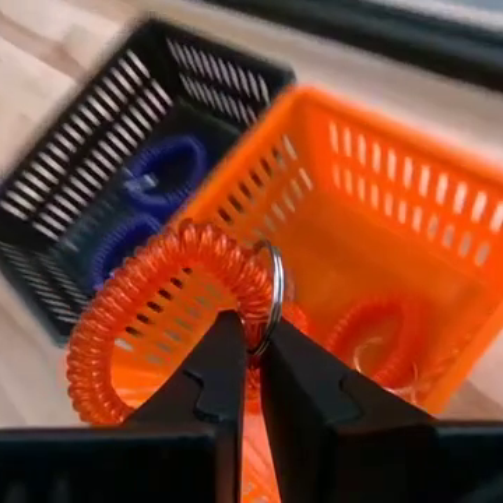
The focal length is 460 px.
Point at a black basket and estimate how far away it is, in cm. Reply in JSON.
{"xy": [178, 84], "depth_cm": 27.3}
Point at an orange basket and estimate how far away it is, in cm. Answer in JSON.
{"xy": [391, 215], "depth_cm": 20.0}
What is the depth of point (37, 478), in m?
0.035
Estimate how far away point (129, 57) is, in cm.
25.4
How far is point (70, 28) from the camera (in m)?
0.377
